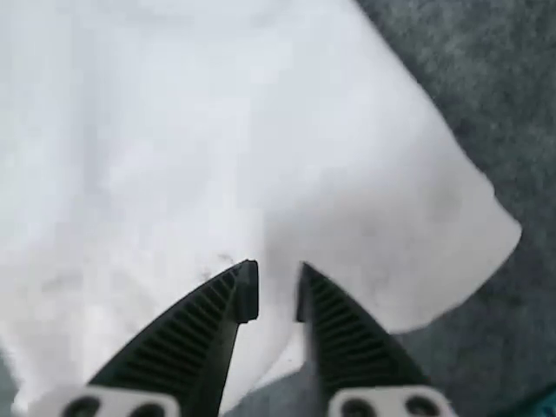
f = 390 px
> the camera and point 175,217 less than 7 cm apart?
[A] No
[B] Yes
A
